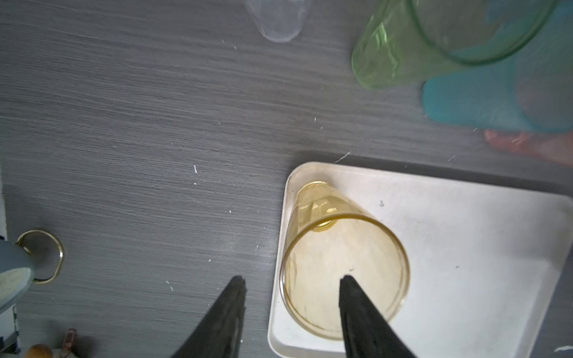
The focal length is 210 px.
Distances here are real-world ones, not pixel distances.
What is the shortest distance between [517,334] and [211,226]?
0.467 m

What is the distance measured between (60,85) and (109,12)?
0.323 ft

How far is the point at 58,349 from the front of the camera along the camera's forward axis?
0.315m

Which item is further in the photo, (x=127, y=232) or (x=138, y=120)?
(x=127, y=232)

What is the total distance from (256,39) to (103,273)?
1.157 feet

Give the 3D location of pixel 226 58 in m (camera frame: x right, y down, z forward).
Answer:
(-0.069, -0.130, 0.234)

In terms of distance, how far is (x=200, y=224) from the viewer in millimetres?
275

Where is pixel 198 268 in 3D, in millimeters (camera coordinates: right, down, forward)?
(-121, 114, 288)

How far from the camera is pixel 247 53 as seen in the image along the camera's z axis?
0.233 meters

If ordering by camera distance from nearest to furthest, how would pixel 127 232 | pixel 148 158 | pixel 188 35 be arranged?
pixel 188 35, pixel 148 158, pixel 127 232

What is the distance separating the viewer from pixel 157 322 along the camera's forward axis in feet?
1.005

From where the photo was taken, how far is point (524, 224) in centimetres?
27.1

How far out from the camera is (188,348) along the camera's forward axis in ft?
0.187

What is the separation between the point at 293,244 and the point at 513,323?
405 mm

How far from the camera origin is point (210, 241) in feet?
0.919

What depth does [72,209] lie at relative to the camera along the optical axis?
10.71 inches

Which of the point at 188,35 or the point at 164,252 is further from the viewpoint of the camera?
the point at 164,252

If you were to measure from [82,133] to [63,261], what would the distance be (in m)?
0.171

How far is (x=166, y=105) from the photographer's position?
0.804 feet

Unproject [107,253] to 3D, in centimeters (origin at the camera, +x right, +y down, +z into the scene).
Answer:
(-24.1, 9.4, 28.5)

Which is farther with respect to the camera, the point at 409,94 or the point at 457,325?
the point at 457,325

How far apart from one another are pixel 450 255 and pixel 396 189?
0.391 ft

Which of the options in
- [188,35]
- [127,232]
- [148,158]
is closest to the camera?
[188,35]
